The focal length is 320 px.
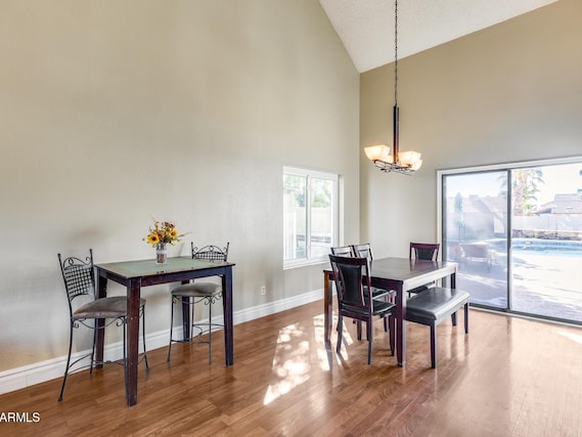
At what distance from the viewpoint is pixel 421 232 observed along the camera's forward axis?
5.28 meters

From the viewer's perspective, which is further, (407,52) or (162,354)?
(407,52)

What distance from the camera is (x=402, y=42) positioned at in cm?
525

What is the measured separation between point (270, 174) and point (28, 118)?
2648 millimetres

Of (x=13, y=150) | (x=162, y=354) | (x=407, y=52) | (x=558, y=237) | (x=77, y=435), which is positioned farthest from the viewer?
(x=407, y=52)

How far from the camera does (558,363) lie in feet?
9.74

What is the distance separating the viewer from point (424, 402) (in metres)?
2.37

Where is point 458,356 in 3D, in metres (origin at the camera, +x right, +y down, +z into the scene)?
(1.65, 1.36, 3.14)

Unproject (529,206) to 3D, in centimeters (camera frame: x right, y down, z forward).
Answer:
(324, -17, 433)

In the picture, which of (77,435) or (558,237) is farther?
(558,237)

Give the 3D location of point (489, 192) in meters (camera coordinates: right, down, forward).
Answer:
(2.91, -0.37, 4.67)

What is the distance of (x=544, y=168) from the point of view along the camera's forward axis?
422 centimetres

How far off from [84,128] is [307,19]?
3.78 m

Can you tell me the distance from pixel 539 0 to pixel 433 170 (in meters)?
2.46

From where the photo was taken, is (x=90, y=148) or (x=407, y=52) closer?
(x=90, y=148)

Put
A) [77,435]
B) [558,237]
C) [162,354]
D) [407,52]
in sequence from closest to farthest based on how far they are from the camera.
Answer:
[77,435], [162,354], [558,237], [407,52]

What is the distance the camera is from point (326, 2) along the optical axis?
17.2 feet

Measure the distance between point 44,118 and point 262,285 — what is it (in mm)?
2983

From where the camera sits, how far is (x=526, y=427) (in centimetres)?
209

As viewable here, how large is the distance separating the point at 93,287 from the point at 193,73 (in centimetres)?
251

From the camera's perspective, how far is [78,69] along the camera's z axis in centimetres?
291

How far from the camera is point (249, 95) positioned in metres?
4.24

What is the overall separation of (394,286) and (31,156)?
3.36 m
